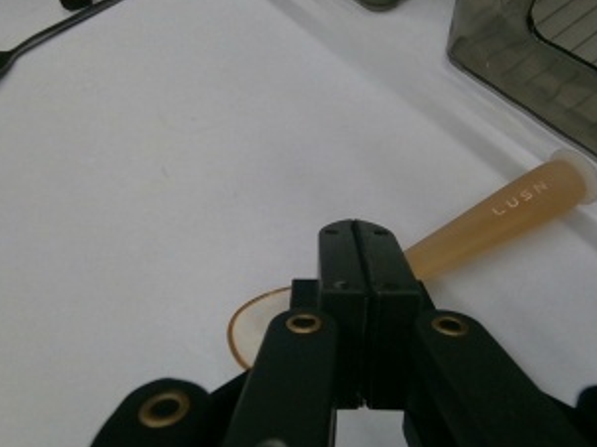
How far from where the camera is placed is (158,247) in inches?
6.40

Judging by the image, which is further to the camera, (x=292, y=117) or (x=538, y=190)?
(x=292, y=117)

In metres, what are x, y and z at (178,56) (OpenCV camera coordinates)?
(-0.059, -0.083, 0.212)

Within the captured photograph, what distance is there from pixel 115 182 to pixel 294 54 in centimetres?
10.0

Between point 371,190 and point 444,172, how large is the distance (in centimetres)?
2.9

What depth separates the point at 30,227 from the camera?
175 mm

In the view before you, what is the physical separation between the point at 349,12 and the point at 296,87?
5.4cm

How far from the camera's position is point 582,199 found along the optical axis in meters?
0.138

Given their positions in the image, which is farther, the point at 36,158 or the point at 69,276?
the point at 36,158

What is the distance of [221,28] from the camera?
0.218 metres

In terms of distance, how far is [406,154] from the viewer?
6.61 inches

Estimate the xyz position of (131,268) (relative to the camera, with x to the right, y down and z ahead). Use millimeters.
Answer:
(-62, 17, 160)

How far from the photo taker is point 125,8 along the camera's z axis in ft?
0.776

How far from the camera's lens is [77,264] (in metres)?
0.163

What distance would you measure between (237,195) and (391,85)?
83mm

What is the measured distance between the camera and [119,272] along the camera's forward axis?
0.160 m

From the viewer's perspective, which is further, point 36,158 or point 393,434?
point 36,158

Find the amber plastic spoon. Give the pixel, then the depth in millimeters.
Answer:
[491,217], 139 millimeters
